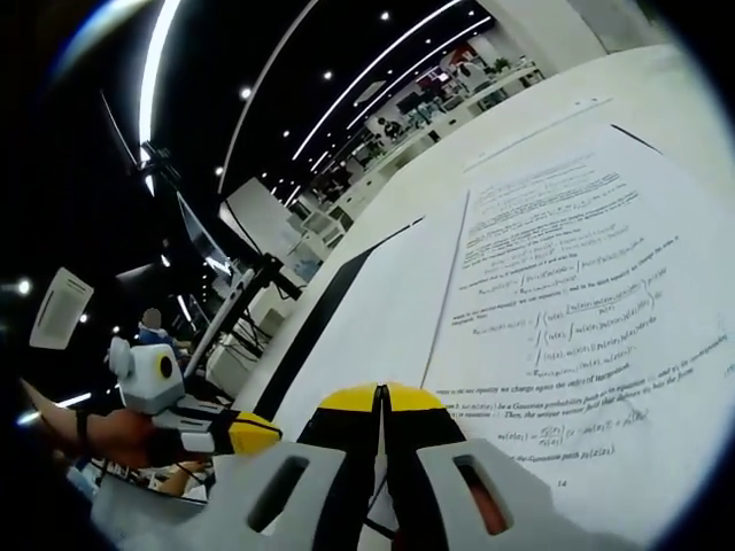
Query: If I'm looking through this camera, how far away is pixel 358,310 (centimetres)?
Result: Depth: 25.3 centimetres.
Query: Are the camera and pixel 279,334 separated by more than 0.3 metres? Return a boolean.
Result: True
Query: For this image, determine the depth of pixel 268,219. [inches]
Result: Maybe 165.7 inches.
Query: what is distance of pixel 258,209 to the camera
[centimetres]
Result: About 419.4 centimetres.
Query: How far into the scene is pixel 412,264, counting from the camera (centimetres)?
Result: Approximately 23.3 centimetres.
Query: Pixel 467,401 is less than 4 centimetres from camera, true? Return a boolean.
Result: False
